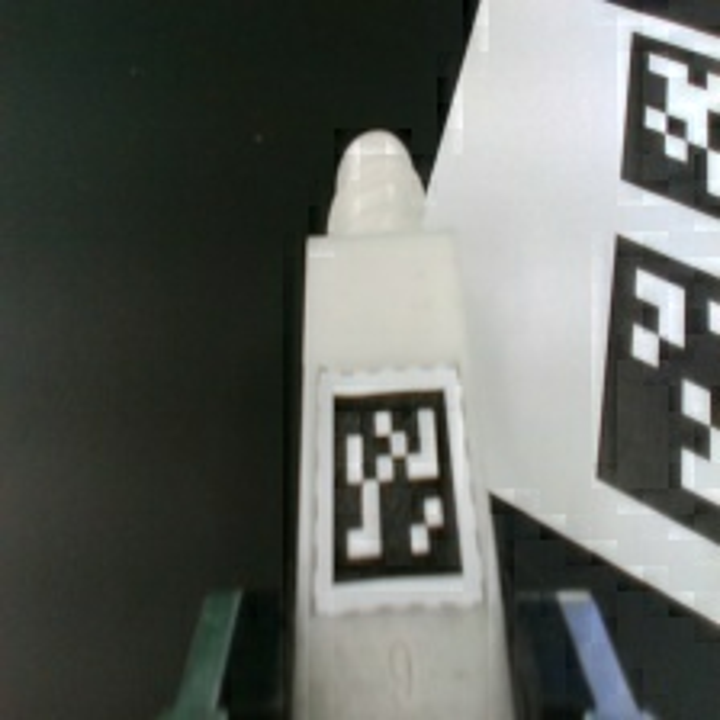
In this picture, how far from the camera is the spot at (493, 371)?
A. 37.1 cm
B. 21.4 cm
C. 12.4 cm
C. 12.4 cm
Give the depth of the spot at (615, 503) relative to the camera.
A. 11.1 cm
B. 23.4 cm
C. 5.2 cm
A. 11.1 cm
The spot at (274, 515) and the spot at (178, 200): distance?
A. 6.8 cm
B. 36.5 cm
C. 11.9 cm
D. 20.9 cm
A. 6.8 cm
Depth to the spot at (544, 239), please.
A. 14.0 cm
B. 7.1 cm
A. 14.0 cm
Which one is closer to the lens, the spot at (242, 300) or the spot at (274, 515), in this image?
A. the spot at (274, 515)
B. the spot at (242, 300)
A. the spot at (274, 515)
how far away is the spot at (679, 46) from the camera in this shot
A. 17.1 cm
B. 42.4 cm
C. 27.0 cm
A. 17.1 cm
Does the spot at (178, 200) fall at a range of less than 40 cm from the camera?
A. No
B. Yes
B. Yes
